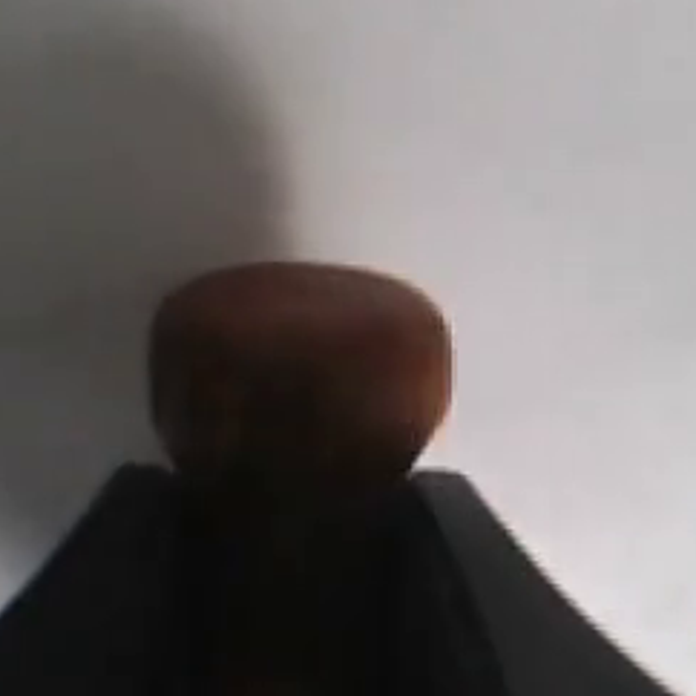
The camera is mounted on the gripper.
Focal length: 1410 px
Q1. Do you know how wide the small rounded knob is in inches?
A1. 1.0 in

